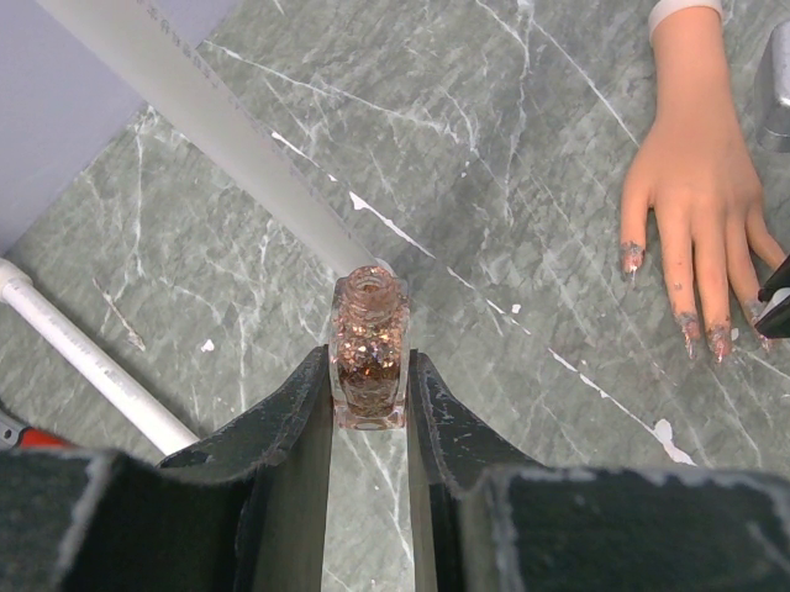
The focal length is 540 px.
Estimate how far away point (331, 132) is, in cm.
48.7
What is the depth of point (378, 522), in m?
0.375
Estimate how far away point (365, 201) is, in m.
0.455
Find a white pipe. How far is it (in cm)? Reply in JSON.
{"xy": [120, 27], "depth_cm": 15.6}
